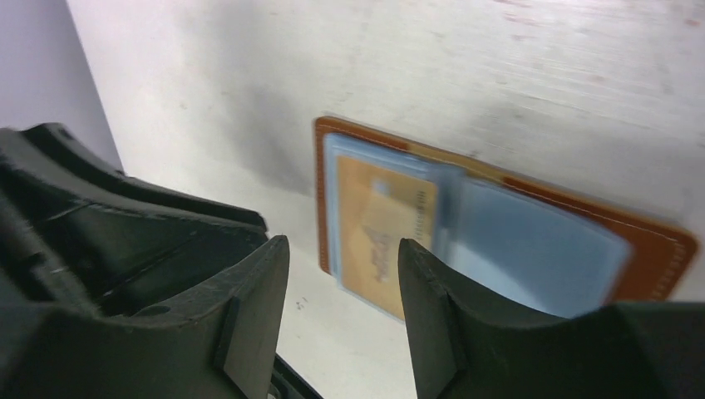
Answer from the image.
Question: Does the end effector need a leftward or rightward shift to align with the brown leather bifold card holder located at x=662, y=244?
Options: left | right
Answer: right

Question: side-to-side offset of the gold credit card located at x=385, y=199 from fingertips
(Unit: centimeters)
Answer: Right 2.0 centimetres.

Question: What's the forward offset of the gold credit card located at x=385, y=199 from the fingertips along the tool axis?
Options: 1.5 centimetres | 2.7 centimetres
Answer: 2.7 centimetres

